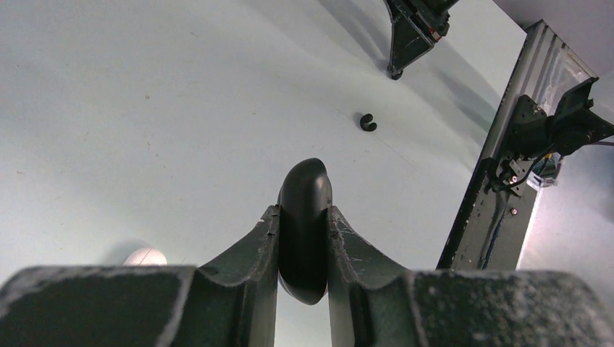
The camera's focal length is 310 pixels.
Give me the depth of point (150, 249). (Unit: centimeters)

~33.5 centimeters.

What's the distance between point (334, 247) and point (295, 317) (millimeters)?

~27 millimeters.

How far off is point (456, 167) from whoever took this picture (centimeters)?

~51.2 centimeters.

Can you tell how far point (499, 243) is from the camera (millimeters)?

~506 millimeters.

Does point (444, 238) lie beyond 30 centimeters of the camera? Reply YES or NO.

YES.

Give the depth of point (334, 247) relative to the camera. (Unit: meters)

~0.097 meters.

